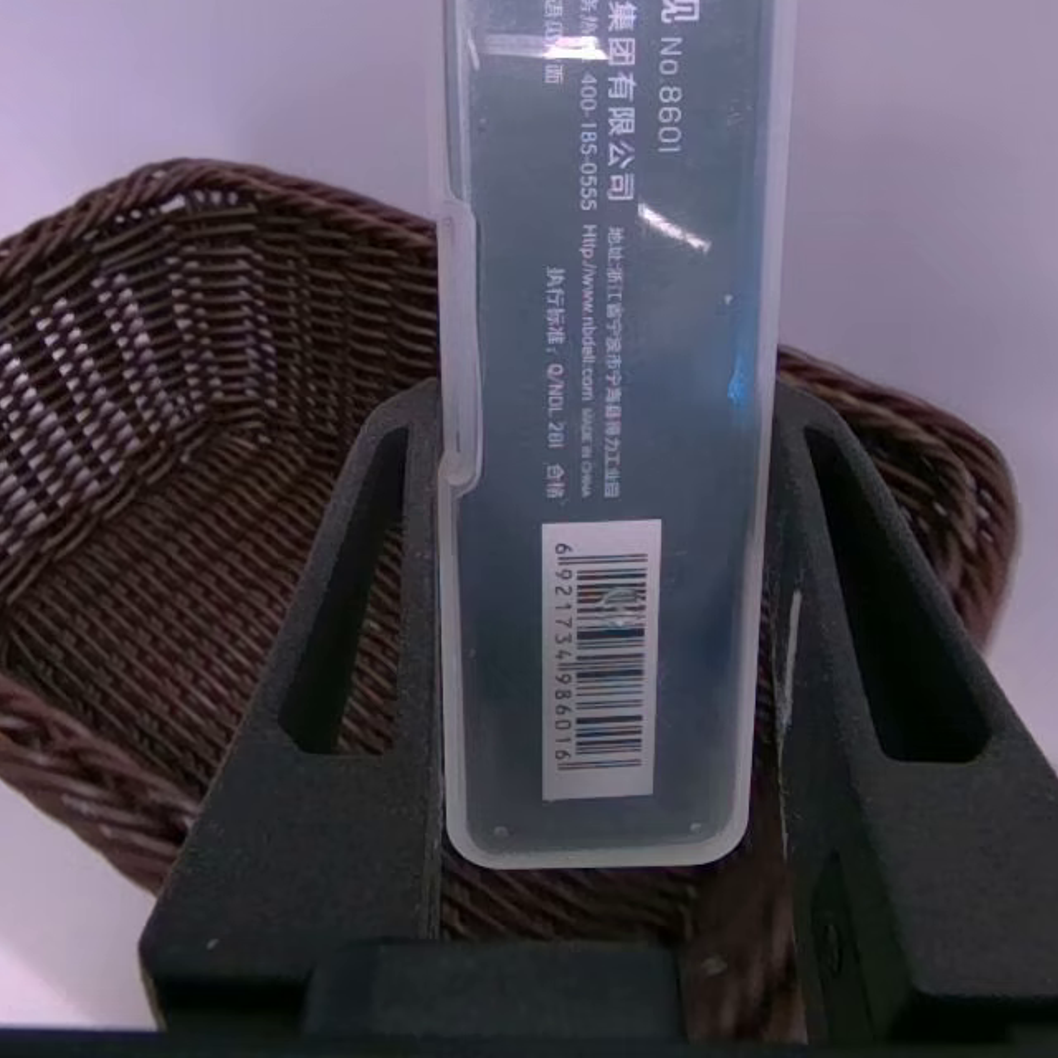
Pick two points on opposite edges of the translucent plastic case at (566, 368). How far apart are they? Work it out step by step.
Real size: about 3.2 cm
Edges: (444, 367), (774, 370)
Size in pixels = sqrt((774 - 444)^2 + (370 - 367)^2) = 330 px
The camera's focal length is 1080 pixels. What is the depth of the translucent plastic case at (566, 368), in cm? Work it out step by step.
Distance from the camera = focal length * real size / size in pixels = 1080 * 3.2 / 330 = 10.5 cm
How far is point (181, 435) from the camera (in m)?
0.401
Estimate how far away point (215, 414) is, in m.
0.409
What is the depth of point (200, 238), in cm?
37.8
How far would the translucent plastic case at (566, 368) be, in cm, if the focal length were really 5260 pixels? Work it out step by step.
Distance from the camera = focal length * real size / size in pixels = 5260 * 3.2 / 330 = 51.0 cm
